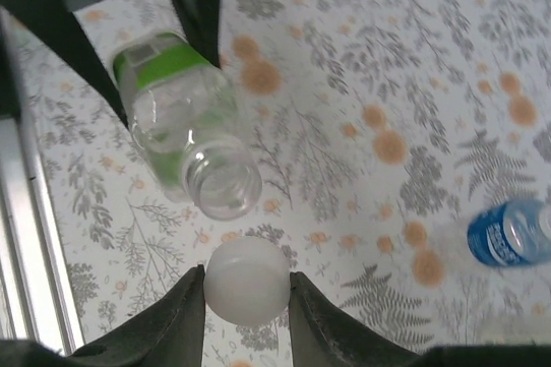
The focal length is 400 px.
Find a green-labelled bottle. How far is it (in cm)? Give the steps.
Location: (180, 123)
Edge pixels: (136, 143), (237, 113)
Apparent span = √((237 - 136)² + (143 - 113)²) = 105 px
Actual span ≈ 5.0 cm
Distance from the camera = focal length · actual span / apparent span = 400 · 5.0 / 105 = 19.0 cm
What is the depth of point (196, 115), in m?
0.18
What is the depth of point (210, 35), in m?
0.22
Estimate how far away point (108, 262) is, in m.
0.40
